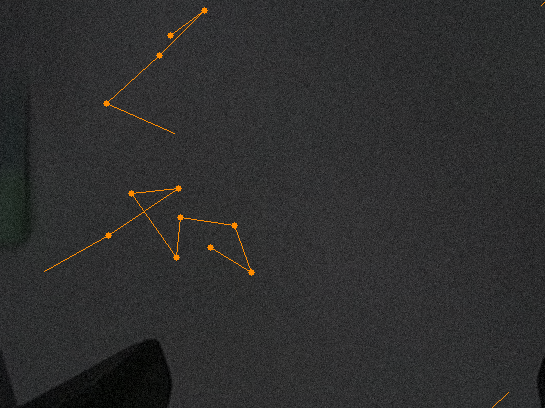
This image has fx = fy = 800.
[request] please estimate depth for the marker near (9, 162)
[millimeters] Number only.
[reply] 501
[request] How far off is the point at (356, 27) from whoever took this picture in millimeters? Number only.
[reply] 400
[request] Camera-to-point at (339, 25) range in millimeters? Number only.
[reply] 406
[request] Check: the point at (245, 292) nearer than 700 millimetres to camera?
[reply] Yes
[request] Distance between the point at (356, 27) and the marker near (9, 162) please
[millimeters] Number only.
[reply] 228
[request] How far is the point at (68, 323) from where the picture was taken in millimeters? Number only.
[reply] 452
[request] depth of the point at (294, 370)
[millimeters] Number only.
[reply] 361
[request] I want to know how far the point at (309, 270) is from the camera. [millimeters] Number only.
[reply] 373
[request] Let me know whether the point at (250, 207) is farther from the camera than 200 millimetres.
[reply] Yes
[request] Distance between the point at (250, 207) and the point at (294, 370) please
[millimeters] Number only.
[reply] 88
